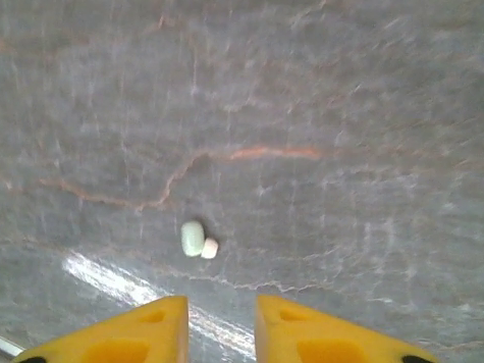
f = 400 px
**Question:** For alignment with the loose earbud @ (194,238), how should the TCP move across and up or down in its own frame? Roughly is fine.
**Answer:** Left by 0.02 metres, then down by 0.08 metres.

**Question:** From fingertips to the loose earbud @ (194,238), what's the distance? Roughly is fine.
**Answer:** 0.16 metres.

